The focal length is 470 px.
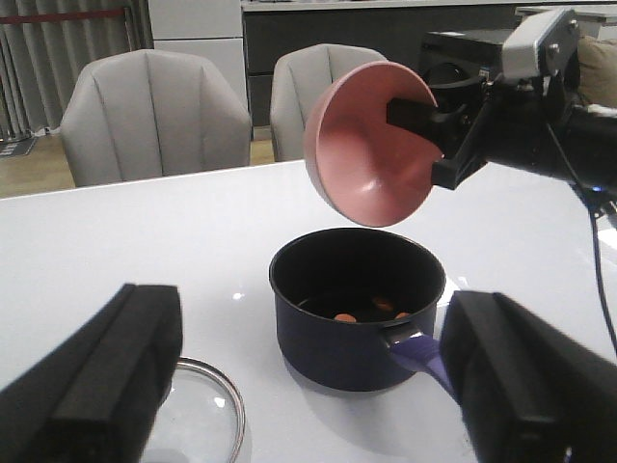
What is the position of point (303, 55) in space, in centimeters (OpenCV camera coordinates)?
(-1.9, -45.8, 140.5)

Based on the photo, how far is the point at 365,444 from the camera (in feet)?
1.26

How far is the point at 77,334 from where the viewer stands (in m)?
0.09

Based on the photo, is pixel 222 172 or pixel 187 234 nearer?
pixel 187 234

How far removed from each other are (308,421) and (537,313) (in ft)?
0.95

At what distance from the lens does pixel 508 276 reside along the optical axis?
59.7cm

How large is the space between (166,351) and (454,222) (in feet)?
2.25

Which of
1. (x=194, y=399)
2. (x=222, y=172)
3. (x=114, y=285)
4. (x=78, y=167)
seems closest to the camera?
(x=194, y=399)

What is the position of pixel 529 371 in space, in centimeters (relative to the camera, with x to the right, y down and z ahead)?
(3.7, 2.7, 8.1)

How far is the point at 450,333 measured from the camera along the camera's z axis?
104 millimetres

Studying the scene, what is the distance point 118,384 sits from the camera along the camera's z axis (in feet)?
0.25

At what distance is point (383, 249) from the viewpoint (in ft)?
1.70

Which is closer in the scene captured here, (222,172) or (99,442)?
(99,442)

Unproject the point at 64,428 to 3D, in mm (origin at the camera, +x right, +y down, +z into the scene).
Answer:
(-35, 31, 69)

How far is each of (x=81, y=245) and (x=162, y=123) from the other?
28.66 inches

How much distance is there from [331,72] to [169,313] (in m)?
1.42

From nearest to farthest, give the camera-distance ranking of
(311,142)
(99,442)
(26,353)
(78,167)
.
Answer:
(99,442) < (311,142) < (26,353) < (78,167)

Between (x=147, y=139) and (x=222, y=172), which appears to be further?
(x=147, y=139)

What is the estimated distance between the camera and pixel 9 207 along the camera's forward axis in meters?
0.79

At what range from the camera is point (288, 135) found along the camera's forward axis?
1.33 metres

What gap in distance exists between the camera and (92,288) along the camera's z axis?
58.7 cm

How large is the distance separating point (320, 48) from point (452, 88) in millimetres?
1117

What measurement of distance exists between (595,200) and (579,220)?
436 mm
